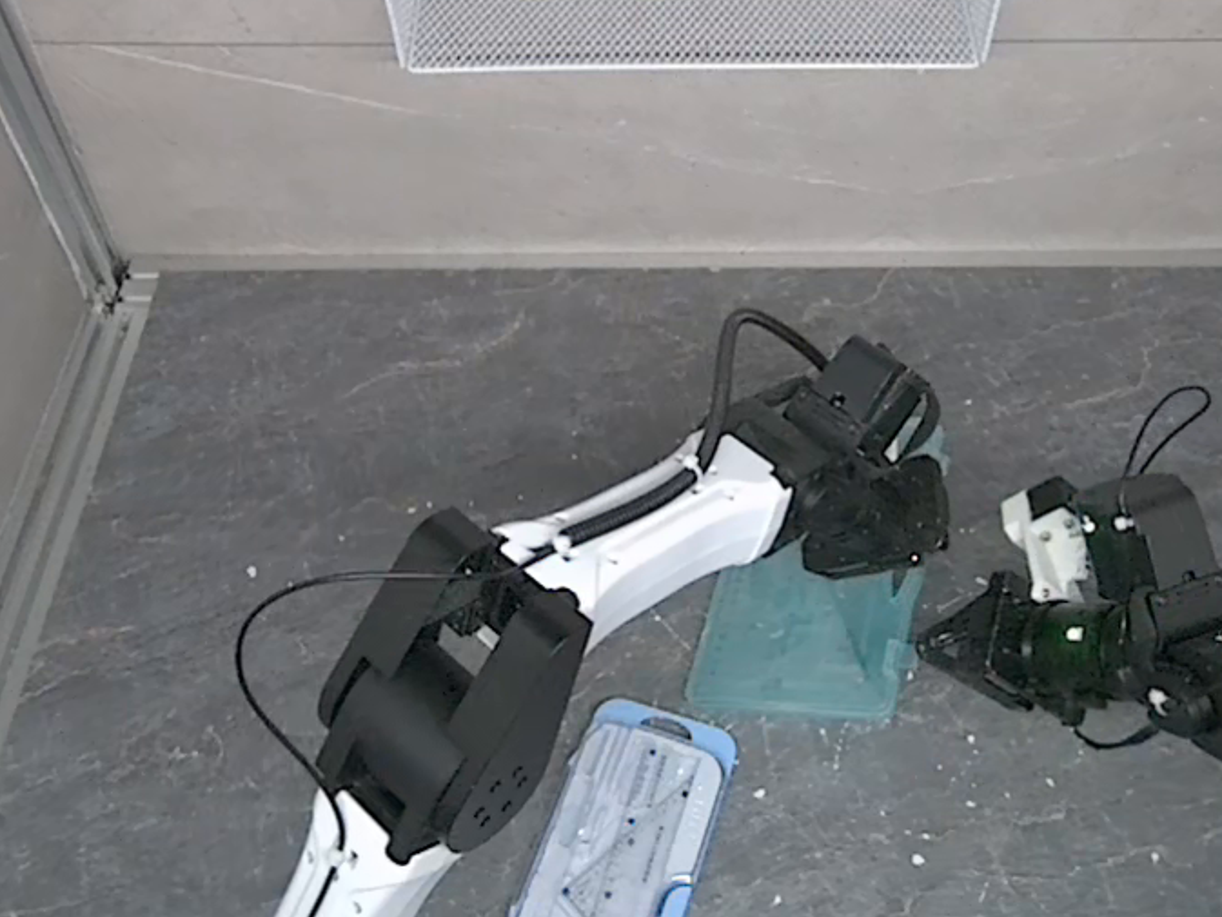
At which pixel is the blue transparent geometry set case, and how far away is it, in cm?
(598, 910), 84.3 cm
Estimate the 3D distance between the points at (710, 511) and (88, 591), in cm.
59.0
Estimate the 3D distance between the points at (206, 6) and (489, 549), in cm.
66.5
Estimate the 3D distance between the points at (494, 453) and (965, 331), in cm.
43.3
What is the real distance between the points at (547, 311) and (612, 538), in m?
0.598
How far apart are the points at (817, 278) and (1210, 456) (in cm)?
37.2
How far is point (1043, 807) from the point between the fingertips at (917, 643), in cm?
14.4
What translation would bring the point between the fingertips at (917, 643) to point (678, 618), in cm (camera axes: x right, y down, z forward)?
-16.1, 0.1, 10.1
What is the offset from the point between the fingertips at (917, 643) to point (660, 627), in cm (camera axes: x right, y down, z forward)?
-17.5, 0.8, 10.1
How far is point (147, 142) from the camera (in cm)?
116.7
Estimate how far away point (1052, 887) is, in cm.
87.0
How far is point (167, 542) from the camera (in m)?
1.048
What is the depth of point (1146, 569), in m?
0.718
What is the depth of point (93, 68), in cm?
111.1
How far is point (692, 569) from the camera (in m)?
0.677
